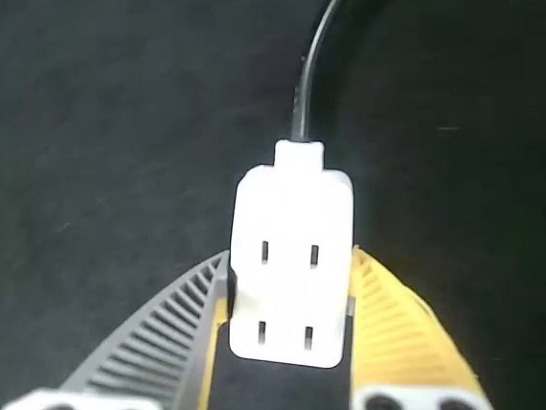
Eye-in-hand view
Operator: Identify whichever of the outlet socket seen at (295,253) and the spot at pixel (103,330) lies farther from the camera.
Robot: the spot at pixel (103,330)
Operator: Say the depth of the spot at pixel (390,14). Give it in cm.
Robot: approximately 10.9 centimetres
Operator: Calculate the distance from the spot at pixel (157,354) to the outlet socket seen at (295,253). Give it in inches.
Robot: approximately 1.4 inches
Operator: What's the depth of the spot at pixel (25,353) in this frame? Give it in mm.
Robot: approximately 141 millimetres
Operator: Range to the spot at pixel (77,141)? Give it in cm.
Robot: approximately 12.3 centimetres
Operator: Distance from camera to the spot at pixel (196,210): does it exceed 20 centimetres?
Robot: no
